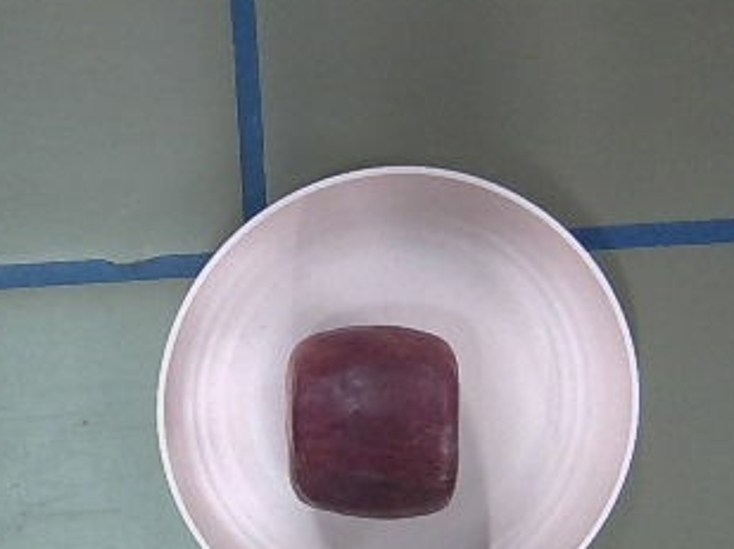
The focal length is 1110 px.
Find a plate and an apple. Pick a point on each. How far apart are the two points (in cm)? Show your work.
Plate: at (229, 505), depth ≈ 47.2 cm
Apple: at (374, 419), depth ≈ 39.8 cm
Gap across the image ≈ 6.7 cm
Depth gap = 47.2 - 39.8 = 7.4 cm
Total distance = sqrt(gap across the image^2 + depth gap^2) = sqrt(6.7^2 + 7.4^2) = 10.0 cm
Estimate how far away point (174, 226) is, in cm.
45.7
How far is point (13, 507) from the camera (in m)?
0.48
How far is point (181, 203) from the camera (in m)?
0.46
